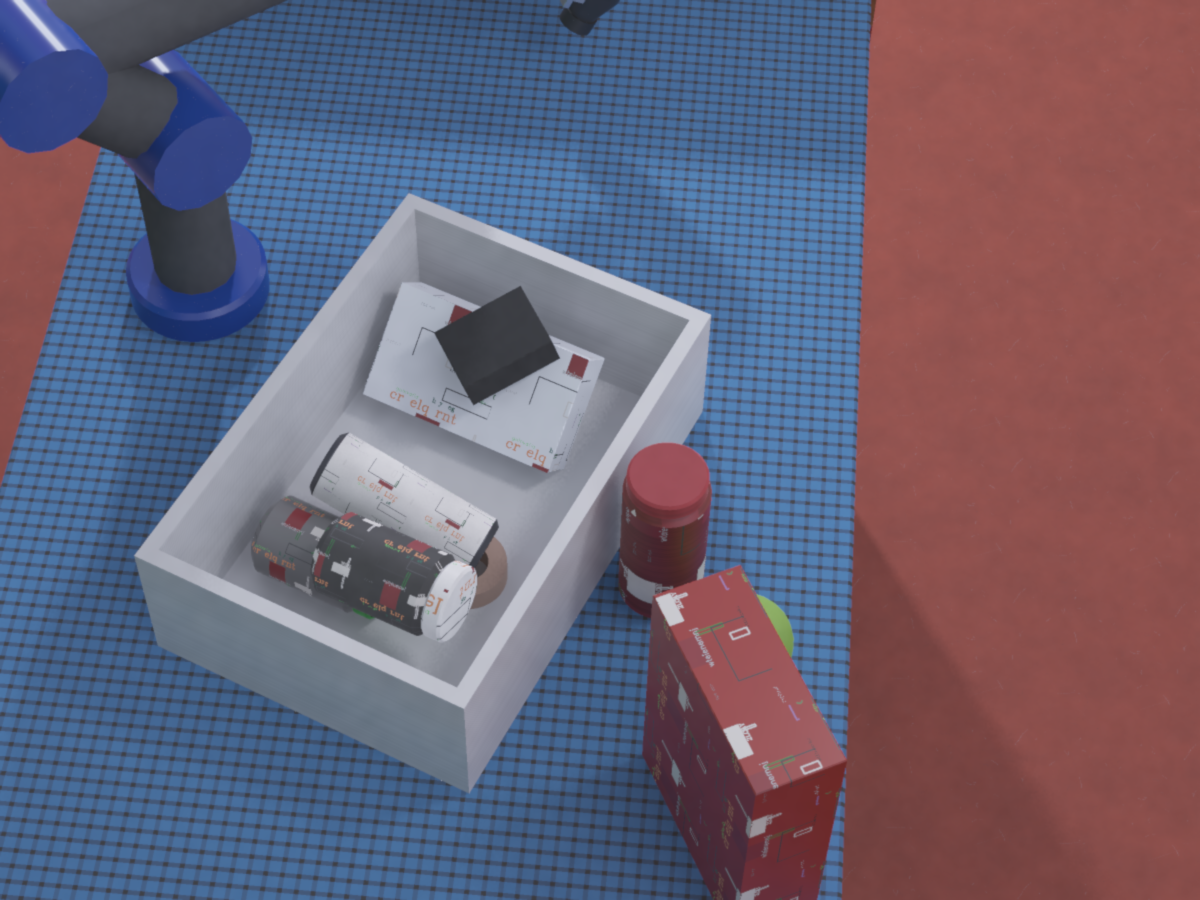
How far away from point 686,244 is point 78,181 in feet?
4.377

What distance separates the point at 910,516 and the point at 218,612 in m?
1.295

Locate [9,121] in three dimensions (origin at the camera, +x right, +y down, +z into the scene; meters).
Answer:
(-0.398, -0.222, 1.575)

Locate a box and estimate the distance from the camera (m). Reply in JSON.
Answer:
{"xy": [497, 345], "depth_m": 1.740}

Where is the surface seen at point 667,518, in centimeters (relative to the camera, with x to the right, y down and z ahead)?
(4.7, 4.8, 162.0)

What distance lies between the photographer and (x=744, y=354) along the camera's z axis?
1878 mm

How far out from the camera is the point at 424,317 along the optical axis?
5.866 ft

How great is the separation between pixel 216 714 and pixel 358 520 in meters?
0.181

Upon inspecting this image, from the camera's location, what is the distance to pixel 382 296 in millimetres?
1813

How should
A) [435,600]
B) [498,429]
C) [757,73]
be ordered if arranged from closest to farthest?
[435,600]
[498,429]
[757,73]

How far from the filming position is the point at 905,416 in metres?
2.834

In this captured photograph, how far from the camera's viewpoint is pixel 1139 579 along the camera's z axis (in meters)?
2.701

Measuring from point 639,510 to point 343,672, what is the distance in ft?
0.765

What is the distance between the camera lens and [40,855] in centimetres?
160.9

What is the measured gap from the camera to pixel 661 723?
1578mm

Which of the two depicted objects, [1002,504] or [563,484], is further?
[1002,504]

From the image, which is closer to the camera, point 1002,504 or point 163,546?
point 163,546

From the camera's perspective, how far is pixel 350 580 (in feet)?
5.299
